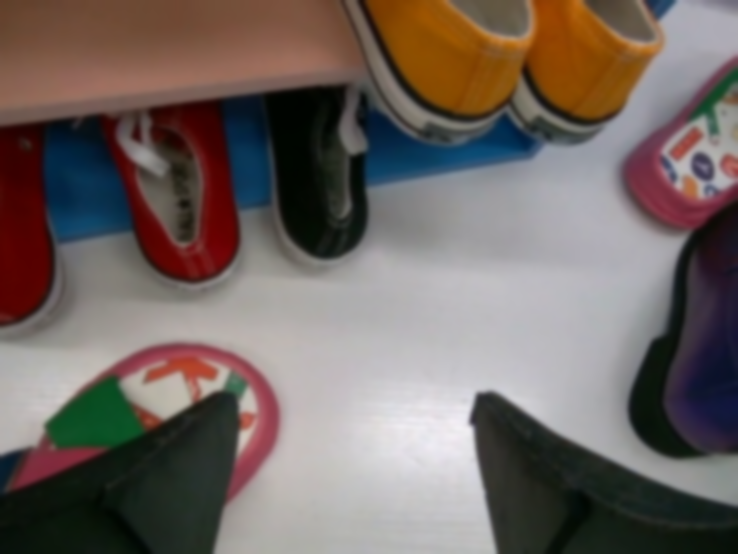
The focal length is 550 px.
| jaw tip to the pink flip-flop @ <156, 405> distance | 21.4cm. |
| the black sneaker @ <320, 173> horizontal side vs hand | Left. |
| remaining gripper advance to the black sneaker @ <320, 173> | 21.1cm. |
